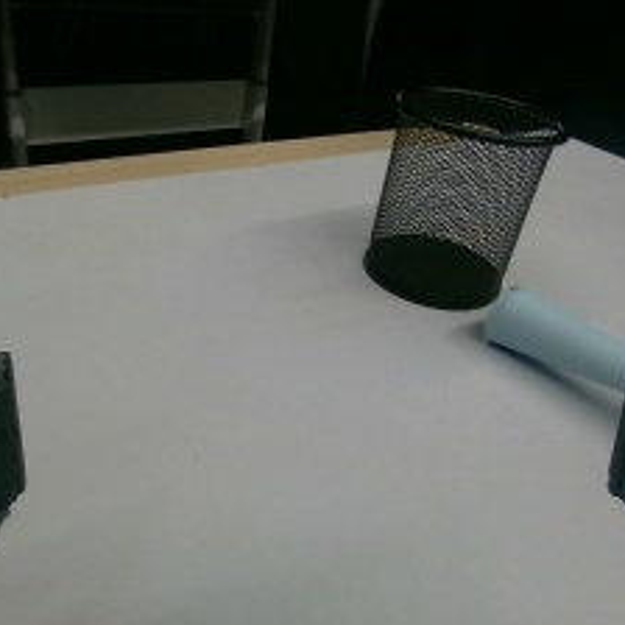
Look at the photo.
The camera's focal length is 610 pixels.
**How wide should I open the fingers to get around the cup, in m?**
0.08

